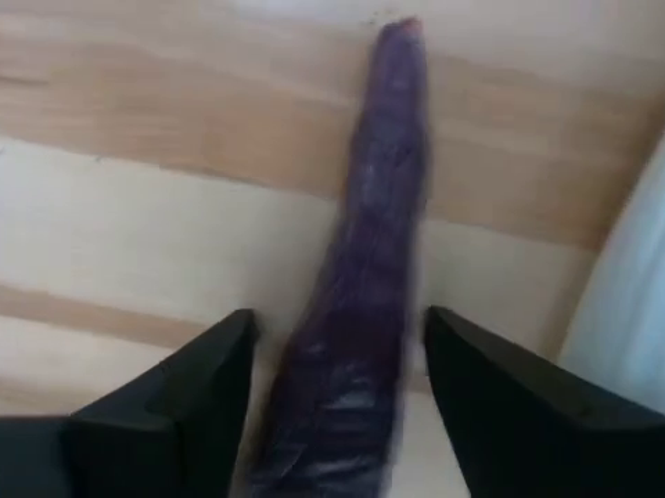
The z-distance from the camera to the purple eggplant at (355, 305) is 9cm.
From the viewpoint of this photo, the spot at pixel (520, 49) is 9cm away.
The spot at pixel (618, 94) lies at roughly 9cm from the camera.
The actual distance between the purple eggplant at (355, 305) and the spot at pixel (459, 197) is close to 3cm.
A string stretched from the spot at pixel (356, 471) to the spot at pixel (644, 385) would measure 6cm.
